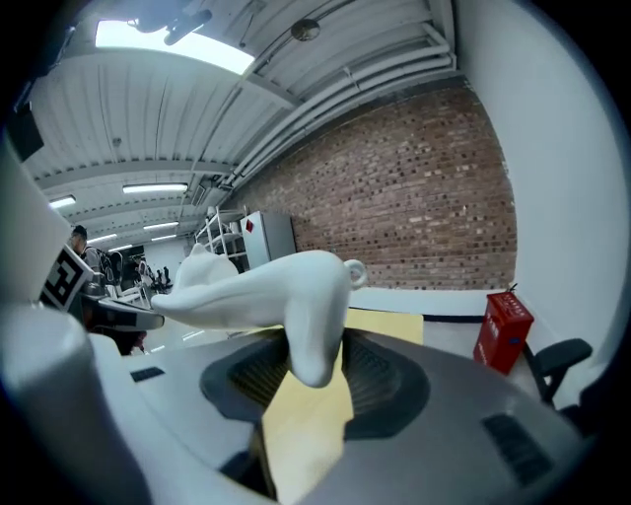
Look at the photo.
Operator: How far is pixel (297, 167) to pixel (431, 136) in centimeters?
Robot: roughly 166.4 cm
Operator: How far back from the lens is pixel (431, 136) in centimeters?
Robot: roughly 96.1 cm
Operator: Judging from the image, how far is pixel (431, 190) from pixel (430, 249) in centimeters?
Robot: roughly 54.4 cm
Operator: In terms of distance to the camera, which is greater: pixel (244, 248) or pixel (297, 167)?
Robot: pixel (244, 248)
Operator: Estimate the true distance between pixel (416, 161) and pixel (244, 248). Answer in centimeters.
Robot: roughly 345.1 cm
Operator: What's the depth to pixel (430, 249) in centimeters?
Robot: roughly 121.6 cm
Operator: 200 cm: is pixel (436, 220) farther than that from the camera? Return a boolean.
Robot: false
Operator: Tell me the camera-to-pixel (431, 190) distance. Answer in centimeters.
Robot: roughly 110.6 cm
